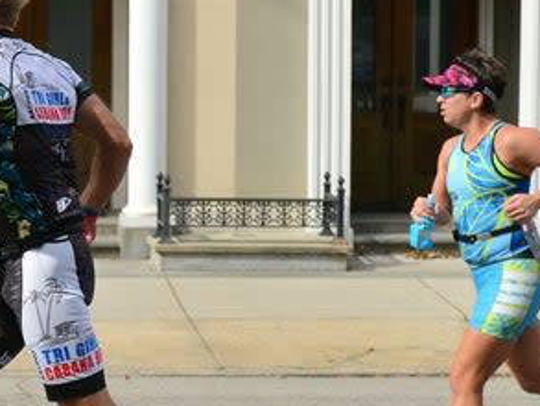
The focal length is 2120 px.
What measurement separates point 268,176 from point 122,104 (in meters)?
1.44

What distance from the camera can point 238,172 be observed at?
17593 millimetres

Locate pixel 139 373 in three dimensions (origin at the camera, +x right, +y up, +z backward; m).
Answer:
(-0.74, -0.97, -12.04)

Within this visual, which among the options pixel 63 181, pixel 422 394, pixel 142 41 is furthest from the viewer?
pixel 142 41

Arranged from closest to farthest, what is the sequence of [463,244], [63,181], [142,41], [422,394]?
[63,181]
[463,244]
[422,394]
[142,41]

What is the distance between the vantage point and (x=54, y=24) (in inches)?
731

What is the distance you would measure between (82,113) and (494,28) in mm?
12930

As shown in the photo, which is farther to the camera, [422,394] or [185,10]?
[185,10]

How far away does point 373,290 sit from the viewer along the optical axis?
51.1ft

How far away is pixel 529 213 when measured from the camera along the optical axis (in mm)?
8042

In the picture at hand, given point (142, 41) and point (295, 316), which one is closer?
point (295, 316)

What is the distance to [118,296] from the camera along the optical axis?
15.1m

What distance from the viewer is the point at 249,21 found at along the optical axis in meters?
17.5

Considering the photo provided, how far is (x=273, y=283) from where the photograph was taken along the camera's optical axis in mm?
15865

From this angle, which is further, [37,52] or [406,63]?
[406,63]

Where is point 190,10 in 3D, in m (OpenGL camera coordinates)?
(-0.65, 1.57, -17.38)

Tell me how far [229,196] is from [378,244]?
4.39 feet

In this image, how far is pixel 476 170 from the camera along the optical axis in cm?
819

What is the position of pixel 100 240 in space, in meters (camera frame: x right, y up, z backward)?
(-1.38, -0.31, -17.28)

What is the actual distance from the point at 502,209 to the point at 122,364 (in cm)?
460

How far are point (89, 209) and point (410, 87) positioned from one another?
1289 cm

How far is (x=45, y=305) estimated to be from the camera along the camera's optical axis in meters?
6.39

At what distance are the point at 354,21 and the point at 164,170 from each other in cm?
283
